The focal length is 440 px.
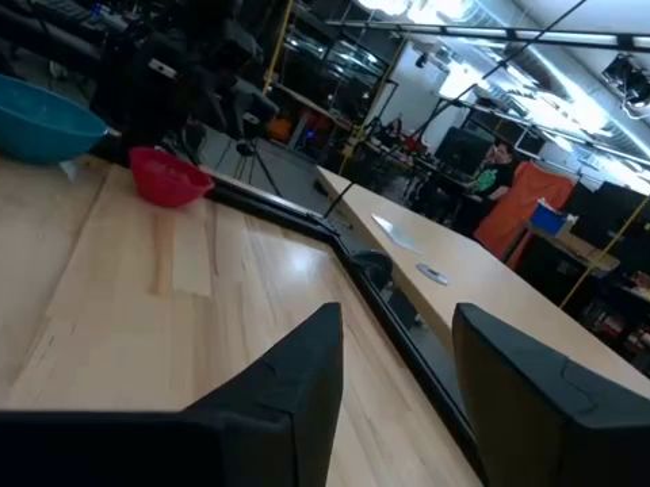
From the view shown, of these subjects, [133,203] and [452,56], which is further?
[452,56]

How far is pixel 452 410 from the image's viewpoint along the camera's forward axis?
482 millimetres

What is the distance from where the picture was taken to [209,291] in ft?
1.604

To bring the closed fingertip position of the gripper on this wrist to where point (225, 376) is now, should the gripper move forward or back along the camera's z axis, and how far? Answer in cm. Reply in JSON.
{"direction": "forward", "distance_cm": 27.2}

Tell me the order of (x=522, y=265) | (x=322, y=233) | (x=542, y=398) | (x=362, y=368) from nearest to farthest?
1. (x=542, y=398)
2. (x=362, y=368)
3. (x=322, y=233)
4. (x=522, y=265)

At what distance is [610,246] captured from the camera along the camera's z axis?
109.05 inches

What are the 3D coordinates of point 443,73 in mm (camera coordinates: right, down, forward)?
(1421, -2032, 5198)

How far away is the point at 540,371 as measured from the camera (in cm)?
6.9

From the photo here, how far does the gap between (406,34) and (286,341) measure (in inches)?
225.84

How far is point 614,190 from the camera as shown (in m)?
3.047

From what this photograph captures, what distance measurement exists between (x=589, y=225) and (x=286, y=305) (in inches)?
125.18

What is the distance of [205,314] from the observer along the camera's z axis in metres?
0.448

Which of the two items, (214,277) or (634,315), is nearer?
(214,277)

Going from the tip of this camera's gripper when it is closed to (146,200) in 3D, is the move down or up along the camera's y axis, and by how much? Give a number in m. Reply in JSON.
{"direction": "up", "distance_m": 0.077}

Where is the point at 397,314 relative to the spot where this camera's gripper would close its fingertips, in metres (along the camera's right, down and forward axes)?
(0.097, 0.092, 0.575)

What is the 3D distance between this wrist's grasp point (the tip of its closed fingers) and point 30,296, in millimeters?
348

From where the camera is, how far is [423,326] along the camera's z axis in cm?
69.0

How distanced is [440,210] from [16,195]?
14.234ft

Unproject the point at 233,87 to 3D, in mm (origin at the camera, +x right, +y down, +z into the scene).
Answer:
(-117, -202, 579)

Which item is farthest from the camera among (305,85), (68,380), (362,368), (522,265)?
(305,85)

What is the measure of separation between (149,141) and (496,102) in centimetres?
527.5

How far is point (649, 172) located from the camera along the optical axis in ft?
15.575

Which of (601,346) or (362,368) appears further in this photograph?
(601,346)

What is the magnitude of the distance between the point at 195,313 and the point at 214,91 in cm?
28.2

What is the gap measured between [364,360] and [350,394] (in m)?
0.080

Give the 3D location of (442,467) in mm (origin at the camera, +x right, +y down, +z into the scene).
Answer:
(111, 212, 409)

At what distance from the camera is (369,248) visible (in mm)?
937
